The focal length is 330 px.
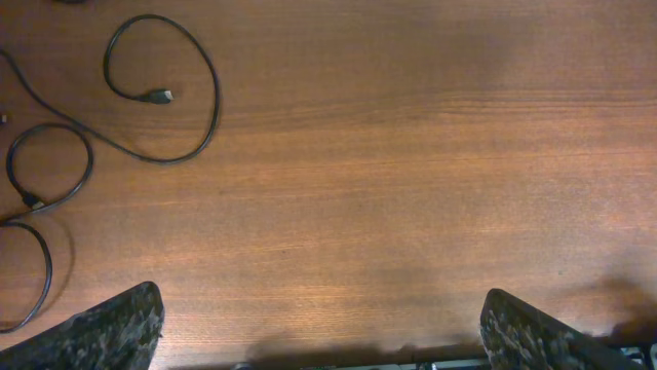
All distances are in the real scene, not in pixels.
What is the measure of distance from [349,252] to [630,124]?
460mm

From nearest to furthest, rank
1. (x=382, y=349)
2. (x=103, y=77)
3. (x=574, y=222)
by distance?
(x=382, y=349) < (x=574, y=222) < (x=103, y=77)

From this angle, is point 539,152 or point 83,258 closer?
point 83,258

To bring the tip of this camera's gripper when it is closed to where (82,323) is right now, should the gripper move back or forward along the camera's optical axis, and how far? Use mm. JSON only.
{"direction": "back", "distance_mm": 28}

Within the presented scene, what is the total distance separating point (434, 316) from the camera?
0.432 metres

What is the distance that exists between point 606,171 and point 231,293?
553 millimetres

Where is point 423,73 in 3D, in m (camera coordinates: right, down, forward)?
(0.140, -0.170, 0.504)

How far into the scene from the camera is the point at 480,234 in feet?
1.492

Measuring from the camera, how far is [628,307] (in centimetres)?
43.7

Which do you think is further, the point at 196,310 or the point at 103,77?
the point at 103,77

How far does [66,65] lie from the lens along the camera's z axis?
19.72 inches

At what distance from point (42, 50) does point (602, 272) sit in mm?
873

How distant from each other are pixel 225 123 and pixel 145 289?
1.405 feet

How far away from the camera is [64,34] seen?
0.512 metres

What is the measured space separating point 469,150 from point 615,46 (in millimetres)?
300

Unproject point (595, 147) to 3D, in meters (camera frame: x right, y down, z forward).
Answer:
(0.388, -0.056, 0.483)

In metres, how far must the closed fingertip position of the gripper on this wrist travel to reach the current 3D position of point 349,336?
0.369

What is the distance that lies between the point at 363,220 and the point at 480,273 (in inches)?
6.74

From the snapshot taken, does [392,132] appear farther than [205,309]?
Yes

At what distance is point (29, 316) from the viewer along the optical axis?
1.392 ft

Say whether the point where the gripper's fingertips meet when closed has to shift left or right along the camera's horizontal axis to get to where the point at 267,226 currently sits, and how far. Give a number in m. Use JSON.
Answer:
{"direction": "left", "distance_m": 0.085}

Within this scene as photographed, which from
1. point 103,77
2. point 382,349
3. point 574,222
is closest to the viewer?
point 382,349

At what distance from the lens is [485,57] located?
1.677 ft

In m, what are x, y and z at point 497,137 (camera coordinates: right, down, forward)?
(0.243, -0.070, 0.484)

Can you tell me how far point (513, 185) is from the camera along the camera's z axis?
0.470 m

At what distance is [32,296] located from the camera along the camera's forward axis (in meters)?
0.432

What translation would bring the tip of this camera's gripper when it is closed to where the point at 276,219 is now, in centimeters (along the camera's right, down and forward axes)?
(-7.3, 1.3, 36.1)
